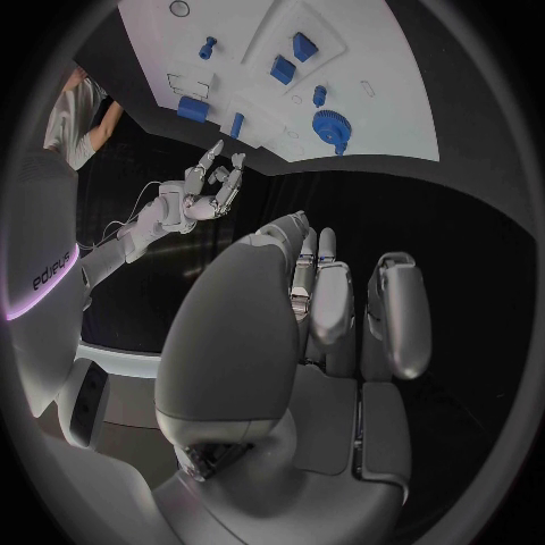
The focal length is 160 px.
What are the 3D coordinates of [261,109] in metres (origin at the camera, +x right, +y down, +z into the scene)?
(-0.023, -0.224, 0.207)

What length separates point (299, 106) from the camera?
0.584 feet

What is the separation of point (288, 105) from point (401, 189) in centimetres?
24.0

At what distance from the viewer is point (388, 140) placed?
156 mm

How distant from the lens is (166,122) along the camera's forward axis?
0.308m

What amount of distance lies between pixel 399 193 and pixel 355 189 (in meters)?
0.108

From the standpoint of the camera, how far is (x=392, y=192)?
245 mm

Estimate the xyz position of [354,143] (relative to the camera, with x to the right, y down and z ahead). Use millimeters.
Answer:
(135, -177, 209)

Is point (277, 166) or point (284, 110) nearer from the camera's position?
point (284, 110)

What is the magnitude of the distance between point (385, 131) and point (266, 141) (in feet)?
0.846

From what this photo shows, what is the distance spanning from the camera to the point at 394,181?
0.766 ft

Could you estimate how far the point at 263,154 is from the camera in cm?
43.7

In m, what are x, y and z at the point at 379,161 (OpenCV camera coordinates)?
(0.196, -0.169, 0.224)

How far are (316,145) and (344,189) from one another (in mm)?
126

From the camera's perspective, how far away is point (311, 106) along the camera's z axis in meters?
0.170

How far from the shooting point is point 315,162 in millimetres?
360

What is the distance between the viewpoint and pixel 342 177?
34.9cm
